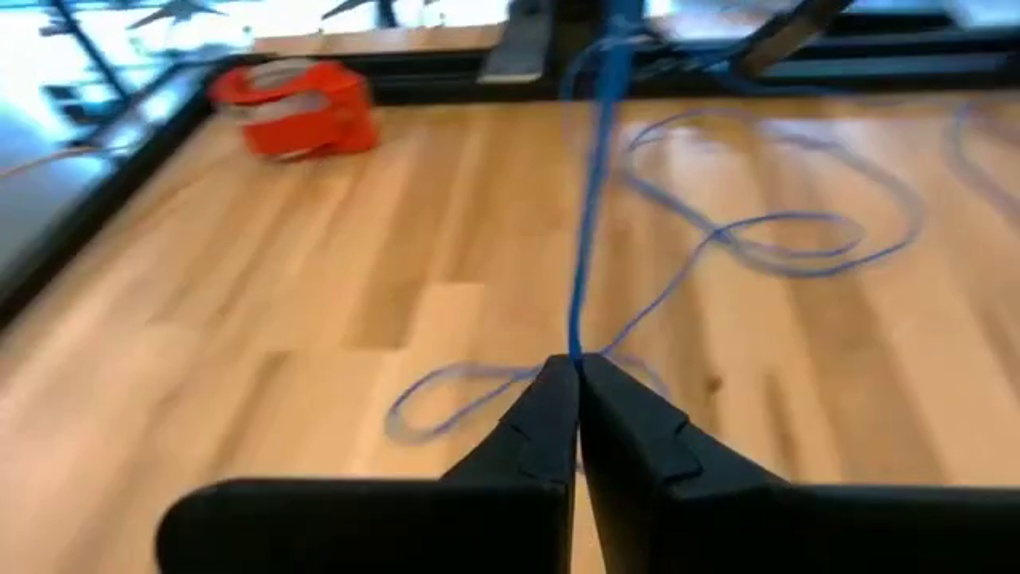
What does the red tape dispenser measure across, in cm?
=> 11.1 cm
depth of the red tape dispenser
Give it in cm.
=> 40.6 cm
